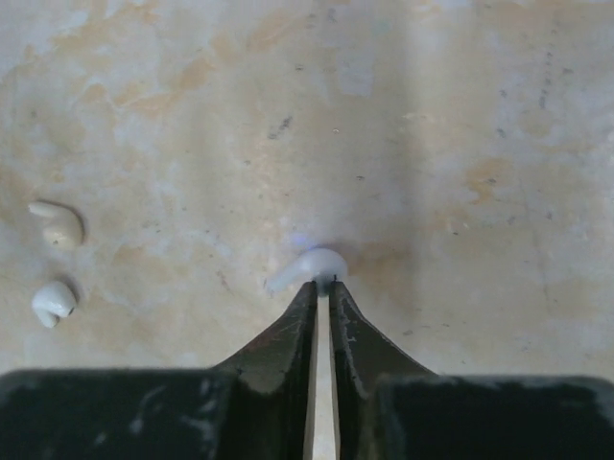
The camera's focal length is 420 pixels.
Prompt: Under 10 centimetres from the camera, the spot at (92,269)? Answer yes or no.
Response: No.

Prompt: For this photo, is the spot at (10,48) or the spot at (520,101) closer to the camera? Reply in plain English.
Response: The spot at (520,101) is nearer.

Prompt: What's the distance to the spot at (322,309) from the camera position in centimeters? Reply in plain English.
Response: Looks like 15.2 centimetres.

